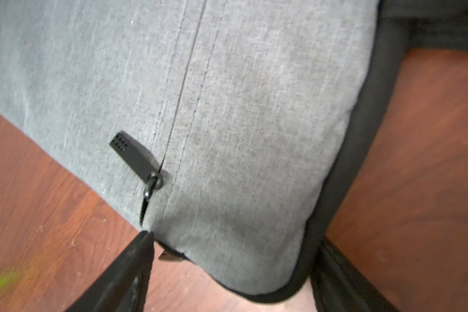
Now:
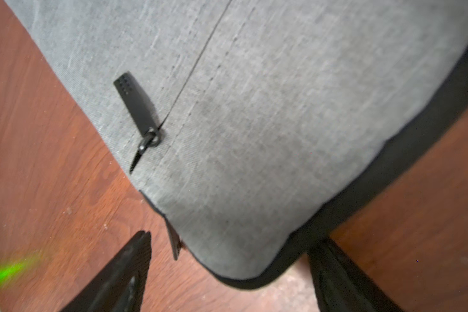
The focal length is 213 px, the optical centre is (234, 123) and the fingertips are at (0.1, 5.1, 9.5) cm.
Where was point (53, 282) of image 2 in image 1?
[23, 299]
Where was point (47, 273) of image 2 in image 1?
[18, 290]
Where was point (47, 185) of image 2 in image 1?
[23, 204]
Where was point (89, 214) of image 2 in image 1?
[59, 232]
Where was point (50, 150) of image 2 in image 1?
[28, 172]
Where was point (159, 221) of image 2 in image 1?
[120, 237]
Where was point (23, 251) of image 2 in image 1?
out of view
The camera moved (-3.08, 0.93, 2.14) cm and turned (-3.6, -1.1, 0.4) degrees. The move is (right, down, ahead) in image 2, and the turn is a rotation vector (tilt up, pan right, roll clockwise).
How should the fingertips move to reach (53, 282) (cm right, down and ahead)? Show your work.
Match in image 1: (23, 299)
Lens distortion: small, but non-square pixels can throw off triangulation
Depth by eye ≈ 18.8 cm
Right of the camera ≈ -16.0 cm
Down from the camera ≈ 13.1 cm
Offset = (right, down, depth) − fingertips = (-16.0, 13.1, 18.8) − (0.1, 5.1, 9.5) = (-16.1, 8.0, 9.3) cm
If I closed now, would that point be between the fingertips? no
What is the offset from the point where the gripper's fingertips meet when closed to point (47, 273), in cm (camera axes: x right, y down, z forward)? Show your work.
Match in image 1: (18, 290)
Lens distortion: small, but non-square pixels can throw off triangulation
Depth by eye ≈ 19.2 cm
Right of the camera ≈ -16.9 cm
Down from the camera ≈ 12.6 cm
Offset = (right, down, depth) − fingertips = (-16.9, 12.6, 19.2) − (0.1, 5.1, 9.5) = (-17.0, 7.5, 9.7) cm
If I closed now, would that point be between the fingertips? no
